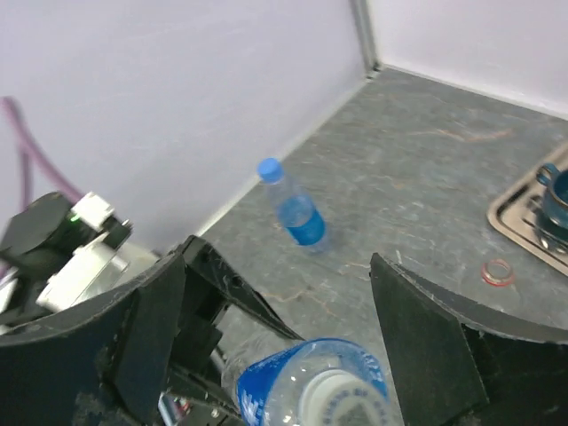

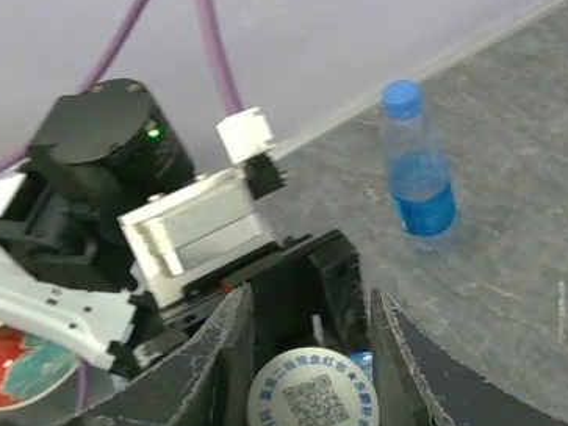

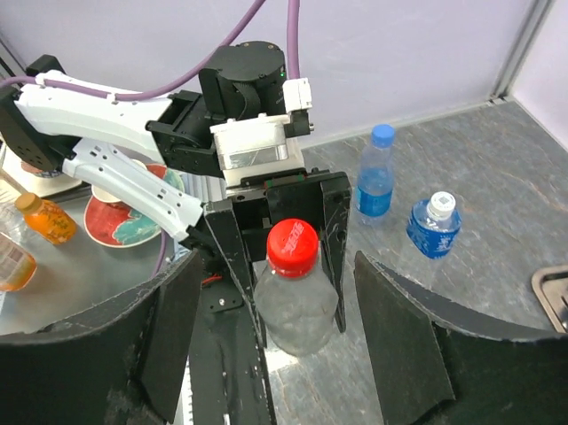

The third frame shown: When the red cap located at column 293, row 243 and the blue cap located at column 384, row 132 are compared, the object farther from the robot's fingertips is the blue cap.
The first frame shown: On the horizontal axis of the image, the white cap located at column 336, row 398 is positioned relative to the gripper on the right.
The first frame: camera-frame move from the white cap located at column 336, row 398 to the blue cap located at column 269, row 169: 0.039m left, 0.134m up and 0.343m forward
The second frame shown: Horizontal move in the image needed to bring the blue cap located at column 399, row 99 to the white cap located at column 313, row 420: left.
